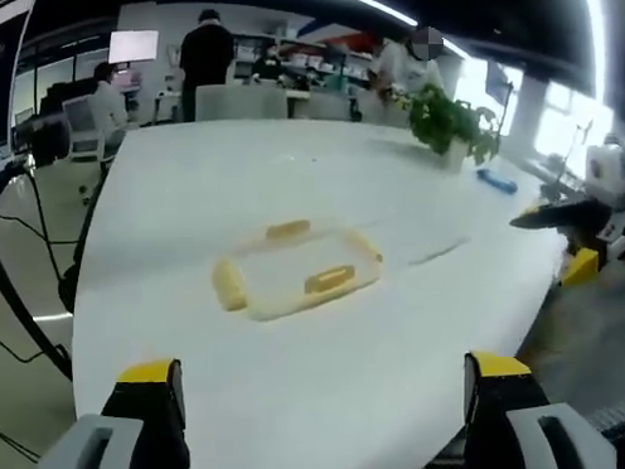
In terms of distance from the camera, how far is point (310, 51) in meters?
4.348

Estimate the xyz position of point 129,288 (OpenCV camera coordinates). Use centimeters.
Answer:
(-20.6, 5.9, 24.4)

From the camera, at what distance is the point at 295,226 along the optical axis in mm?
340

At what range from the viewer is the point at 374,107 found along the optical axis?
5.475ft

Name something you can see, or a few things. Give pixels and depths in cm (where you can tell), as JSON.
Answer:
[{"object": "clear plastic food container", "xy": [296, 271]}, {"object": "tripod", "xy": [3, 274]}, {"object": "white table", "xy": [290, 173], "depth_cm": 58.0}, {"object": "potted plant", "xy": [451, 125], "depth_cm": 78.6}]

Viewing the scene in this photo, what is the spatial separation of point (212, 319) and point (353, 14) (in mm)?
5942

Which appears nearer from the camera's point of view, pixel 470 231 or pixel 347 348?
pixel 347 348

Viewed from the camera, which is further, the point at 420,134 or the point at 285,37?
the point at 285,37

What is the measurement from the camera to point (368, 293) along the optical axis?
29.9cm

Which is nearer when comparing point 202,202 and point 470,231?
point 202,202

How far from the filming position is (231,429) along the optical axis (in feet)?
0.501

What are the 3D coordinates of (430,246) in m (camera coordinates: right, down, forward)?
(0.191, 0.019, 0.404)

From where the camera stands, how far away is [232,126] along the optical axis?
943 mm

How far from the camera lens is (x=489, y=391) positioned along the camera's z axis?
0.062 metres

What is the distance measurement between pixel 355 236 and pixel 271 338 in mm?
211

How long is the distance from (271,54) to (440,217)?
4.905 m

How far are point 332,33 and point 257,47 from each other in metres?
1.611

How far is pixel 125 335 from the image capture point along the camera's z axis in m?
0.196
